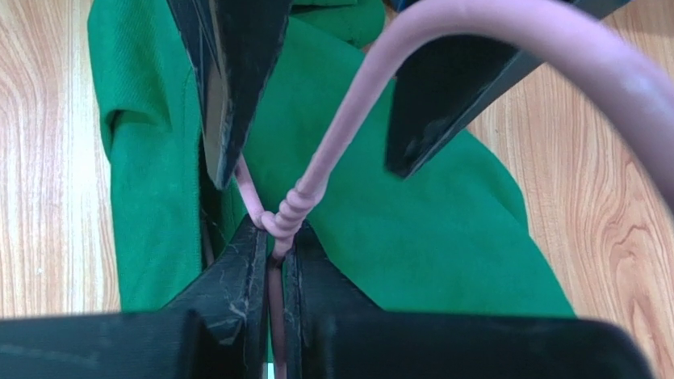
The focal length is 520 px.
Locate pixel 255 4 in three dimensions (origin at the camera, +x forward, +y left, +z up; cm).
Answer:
(8.4, 1.4, 3.1)

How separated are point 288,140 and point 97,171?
96 mm

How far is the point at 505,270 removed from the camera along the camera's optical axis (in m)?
0.265

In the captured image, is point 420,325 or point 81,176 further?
point 81,176

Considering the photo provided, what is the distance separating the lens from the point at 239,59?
9.6cm

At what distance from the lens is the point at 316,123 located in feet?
0.833

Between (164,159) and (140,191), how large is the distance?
0.018 meters

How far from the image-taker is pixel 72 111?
0.808 ft

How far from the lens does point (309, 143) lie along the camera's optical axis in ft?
0.825

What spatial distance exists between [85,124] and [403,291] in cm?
17.4

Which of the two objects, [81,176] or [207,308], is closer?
[207,308]

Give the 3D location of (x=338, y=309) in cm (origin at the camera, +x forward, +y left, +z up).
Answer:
(8.6, 0.0, -2.0)

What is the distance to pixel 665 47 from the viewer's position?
1.184 feet

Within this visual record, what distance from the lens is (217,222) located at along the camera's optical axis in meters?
0.236

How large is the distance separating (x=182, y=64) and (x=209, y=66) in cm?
14.4

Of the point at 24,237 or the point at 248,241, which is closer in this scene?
the point at 248,241

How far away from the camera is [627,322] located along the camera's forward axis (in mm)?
314

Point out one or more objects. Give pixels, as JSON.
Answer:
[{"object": "pale-pink wire hanger", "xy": [548, 37]}]
